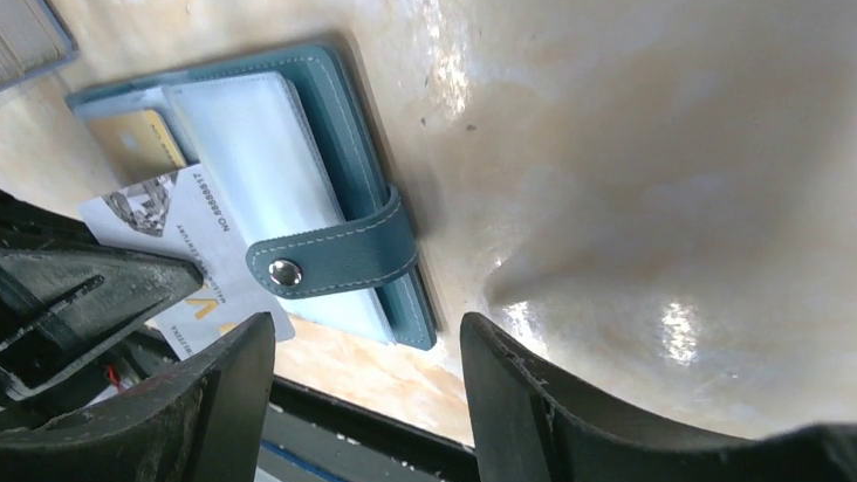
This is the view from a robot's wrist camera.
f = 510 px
1. Tell me the distance between the camera and the orange-yellow credit card. In centimetres, please.
19cm
2. What left-right shift would put the TCP in line with the orange-yellow credit card in centimetres?
left: 9cm
